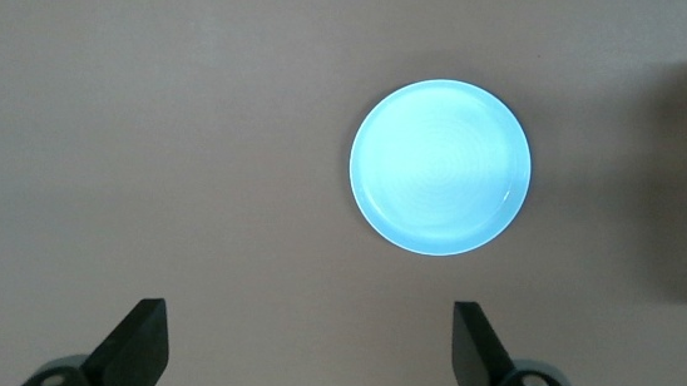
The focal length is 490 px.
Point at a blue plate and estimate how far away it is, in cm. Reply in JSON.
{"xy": [440, 158], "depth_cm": 51.2}
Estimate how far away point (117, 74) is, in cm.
54.2
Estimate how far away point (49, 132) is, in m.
0.560
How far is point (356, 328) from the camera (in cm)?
55.4
